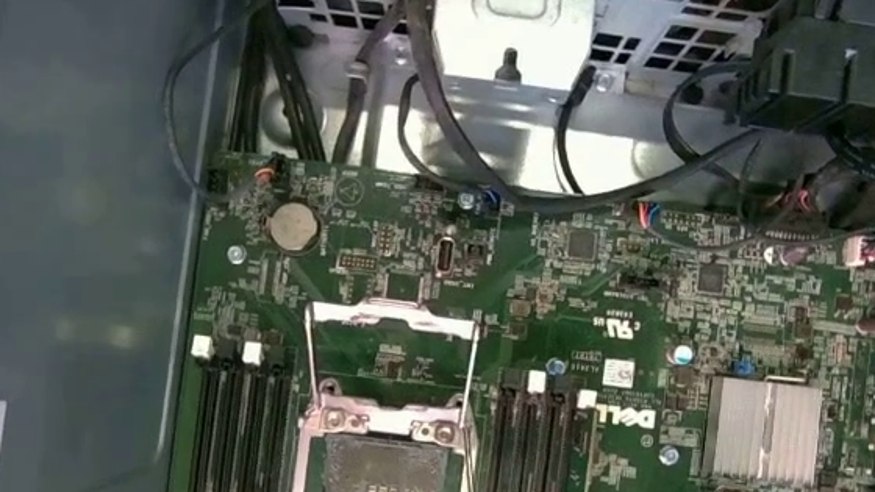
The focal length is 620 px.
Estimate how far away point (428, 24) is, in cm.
19.8
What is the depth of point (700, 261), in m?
0.27
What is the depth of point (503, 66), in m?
0.19
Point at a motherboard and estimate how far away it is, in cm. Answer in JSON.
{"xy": [527, 353], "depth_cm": 26.8}
